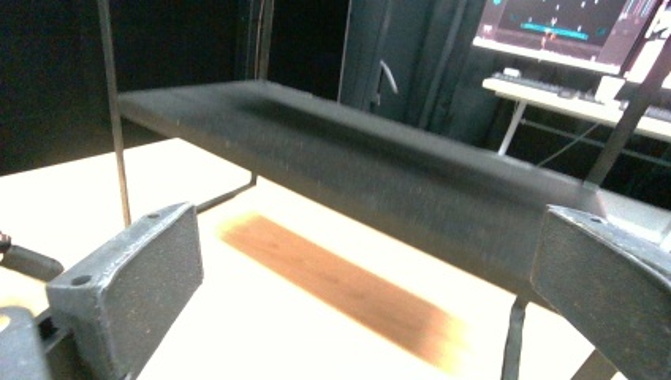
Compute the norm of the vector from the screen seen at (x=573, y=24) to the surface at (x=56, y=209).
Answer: Roughly 71.4 in.
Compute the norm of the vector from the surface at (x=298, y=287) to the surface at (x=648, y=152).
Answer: Roughly 62.8 in.
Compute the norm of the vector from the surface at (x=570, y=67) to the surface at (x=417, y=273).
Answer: Roughly 63.3 in.
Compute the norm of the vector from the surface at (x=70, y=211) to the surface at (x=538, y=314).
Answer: Roughly 18.8 in.
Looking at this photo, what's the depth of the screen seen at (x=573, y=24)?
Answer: Roughly 55.9 in.
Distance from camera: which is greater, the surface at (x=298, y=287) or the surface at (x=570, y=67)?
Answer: The surface at (x=570, y=67).
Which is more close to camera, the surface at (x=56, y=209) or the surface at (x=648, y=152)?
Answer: The surface at (x=56, y=209).
